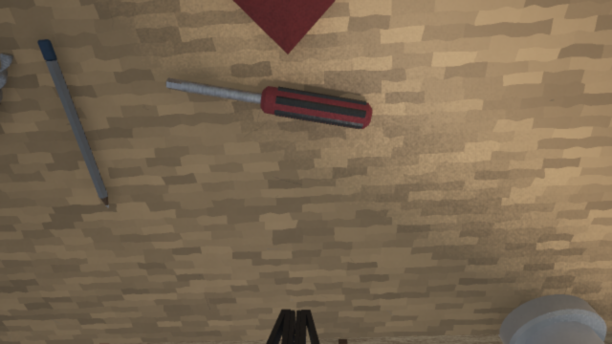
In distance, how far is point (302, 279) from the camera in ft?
0.997

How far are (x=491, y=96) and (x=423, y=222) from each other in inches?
4.37

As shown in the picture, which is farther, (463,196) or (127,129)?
(463,196)

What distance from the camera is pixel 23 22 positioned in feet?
0.674

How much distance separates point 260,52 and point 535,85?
0.618 ft

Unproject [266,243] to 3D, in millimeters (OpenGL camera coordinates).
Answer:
(-35, -63, -285)

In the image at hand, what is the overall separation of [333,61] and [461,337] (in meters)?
1.604

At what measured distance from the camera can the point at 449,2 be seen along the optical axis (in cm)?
19.7

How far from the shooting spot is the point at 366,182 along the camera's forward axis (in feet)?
0.838

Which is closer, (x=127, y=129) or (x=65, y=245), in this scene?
(x=127, y=129)

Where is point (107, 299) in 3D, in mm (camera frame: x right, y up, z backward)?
(-198, -128, -320)

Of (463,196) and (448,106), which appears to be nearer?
(448,106)

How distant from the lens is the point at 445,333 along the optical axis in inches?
13.26

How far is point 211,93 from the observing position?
8.30 inches

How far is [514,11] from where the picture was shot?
7.83 inches

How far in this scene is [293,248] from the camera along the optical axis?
28.7 centimetres

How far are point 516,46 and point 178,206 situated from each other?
10.83 inches
